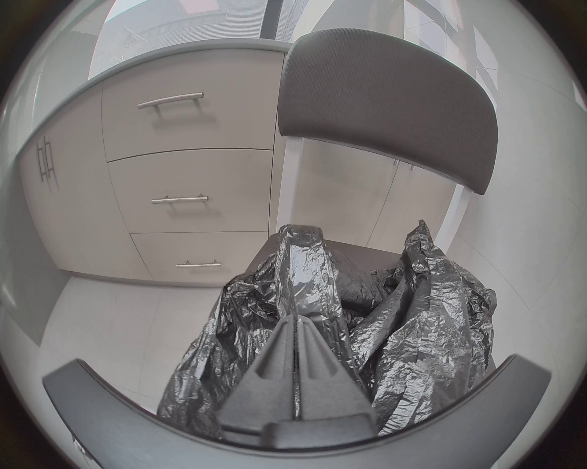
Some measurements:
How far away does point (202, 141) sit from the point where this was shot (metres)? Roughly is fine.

0.28 m

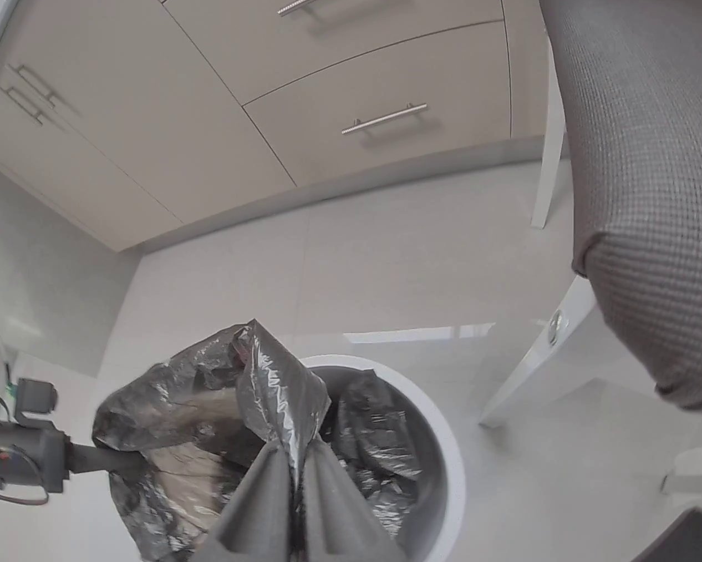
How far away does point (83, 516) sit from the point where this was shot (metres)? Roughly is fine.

0.44 m

